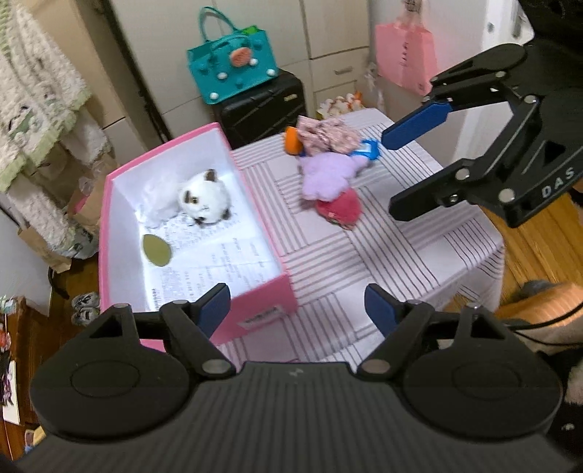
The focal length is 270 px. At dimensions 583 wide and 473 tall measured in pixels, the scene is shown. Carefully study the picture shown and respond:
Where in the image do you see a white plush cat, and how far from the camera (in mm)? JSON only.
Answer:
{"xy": [204, 198], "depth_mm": 363}

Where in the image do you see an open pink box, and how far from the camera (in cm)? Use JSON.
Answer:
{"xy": [254, 309], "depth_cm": 25.9}

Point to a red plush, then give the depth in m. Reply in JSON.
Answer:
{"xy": [338, 209], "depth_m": 0.363}

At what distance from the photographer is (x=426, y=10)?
66.8 cm

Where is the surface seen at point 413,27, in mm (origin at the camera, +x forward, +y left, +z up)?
(754, -451, 752)

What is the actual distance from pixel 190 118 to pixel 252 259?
3.086 feet

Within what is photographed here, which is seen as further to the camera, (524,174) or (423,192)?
(423,192)

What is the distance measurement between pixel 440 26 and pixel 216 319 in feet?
3.516

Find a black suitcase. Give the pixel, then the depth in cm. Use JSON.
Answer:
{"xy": [262, 106], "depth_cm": 93.2}

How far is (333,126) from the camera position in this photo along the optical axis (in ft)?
1.371

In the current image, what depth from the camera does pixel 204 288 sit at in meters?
0.347

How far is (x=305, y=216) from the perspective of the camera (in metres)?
0.403

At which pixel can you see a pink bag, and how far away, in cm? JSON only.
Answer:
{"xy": [405, 54], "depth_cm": 85.4}

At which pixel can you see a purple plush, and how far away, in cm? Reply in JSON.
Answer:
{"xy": [328, 174], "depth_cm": 36.1}

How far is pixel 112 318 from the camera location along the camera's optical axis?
0.078 meters

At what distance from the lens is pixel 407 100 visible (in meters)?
1.067

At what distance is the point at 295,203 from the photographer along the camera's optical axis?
1.375 ft

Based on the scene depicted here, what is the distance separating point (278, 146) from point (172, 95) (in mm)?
737

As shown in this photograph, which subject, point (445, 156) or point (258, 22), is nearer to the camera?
point (258, 22)

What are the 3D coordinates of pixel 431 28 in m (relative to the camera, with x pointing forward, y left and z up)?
(0.700, -0.496, 0.719)

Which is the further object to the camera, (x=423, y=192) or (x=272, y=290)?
(x=272, y=290)

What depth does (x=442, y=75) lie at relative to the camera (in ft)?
0.535

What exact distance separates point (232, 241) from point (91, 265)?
1.361 meters
